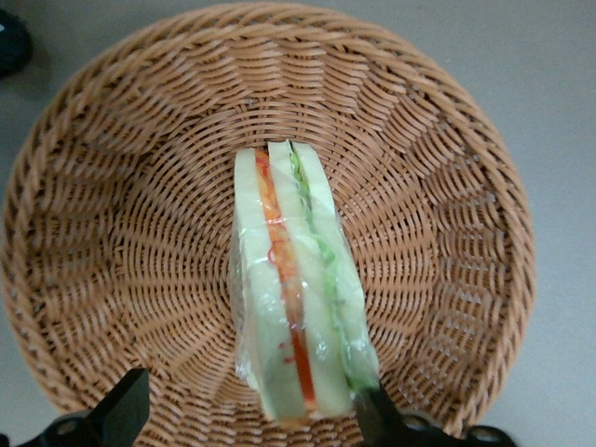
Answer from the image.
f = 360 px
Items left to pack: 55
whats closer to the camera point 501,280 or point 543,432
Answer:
Point 501,280 is nearer the lens.
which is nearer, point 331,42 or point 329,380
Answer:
It's point 329,380.
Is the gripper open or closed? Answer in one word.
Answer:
Open
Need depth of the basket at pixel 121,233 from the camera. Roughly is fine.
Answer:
Maybe 0.23 m.
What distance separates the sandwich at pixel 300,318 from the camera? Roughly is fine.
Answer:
That's 0.15 m.
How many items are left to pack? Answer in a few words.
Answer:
55 items
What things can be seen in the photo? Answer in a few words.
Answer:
A wrapped sandwich, a wicker basket, gripper fingers
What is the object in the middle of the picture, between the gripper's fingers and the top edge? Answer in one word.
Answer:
Sandwich
